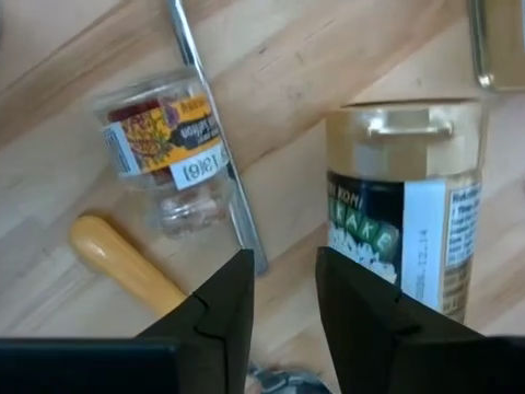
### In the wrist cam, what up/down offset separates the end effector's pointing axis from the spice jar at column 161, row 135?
3.6 centimeters up.

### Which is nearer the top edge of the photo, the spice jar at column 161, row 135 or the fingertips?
The spice jar at column 161, row 135.

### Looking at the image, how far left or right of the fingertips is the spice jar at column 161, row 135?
4.0 centimeters to the left.

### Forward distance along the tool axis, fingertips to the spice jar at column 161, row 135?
1.8 centimeters.

